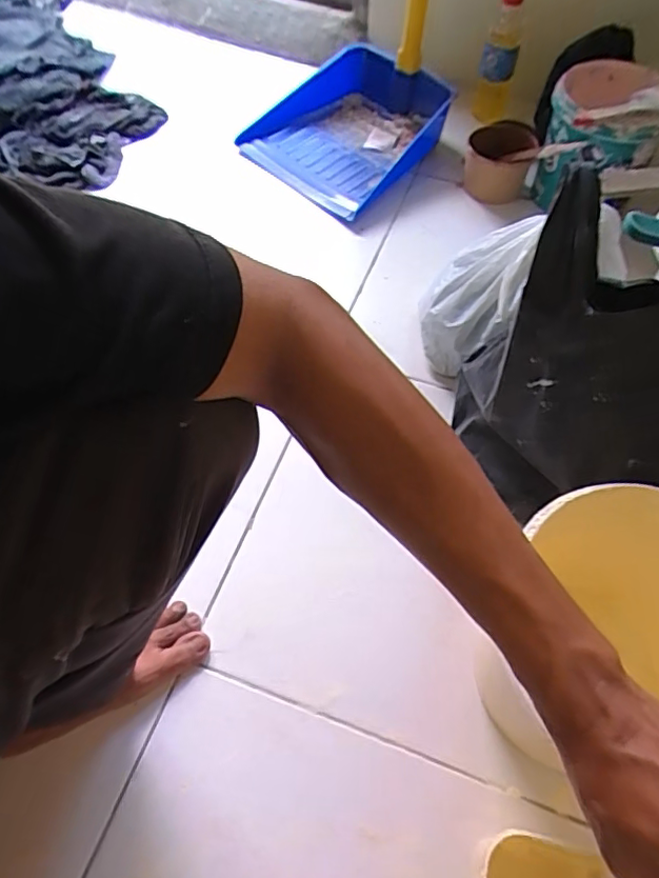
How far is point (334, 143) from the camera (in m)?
0.92
